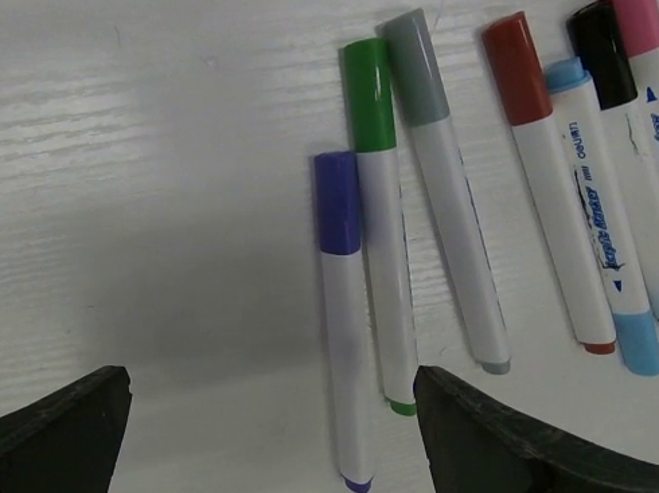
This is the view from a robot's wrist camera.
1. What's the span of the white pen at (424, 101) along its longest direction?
Approximately 0.121 m.
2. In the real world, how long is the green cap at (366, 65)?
Approximately 0.030 m.
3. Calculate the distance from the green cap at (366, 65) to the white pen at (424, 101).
Approximately 0.020 m.
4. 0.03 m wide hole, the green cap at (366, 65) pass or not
Yep.
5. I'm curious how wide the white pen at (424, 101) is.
Approximately 0.013 m.
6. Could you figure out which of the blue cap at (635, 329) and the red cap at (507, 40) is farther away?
The blue cap.
